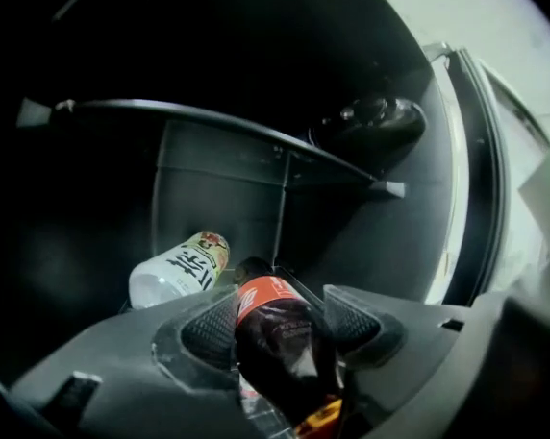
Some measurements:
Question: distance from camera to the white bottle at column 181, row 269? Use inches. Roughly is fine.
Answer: 6 inches

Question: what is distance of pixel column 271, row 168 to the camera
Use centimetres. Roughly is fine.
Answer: 35 centimetres

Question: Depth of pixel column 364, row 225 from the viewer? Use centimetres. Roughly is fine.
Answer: 18 centimetres

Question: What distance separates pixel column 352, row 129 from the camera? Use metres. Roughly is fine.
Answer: 0.15 metres

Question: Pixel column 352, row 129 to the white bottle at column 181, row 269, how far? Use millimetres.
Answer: 269 millimetres

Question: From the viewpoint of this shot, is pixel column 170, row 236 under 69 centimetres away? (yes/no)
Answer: yes

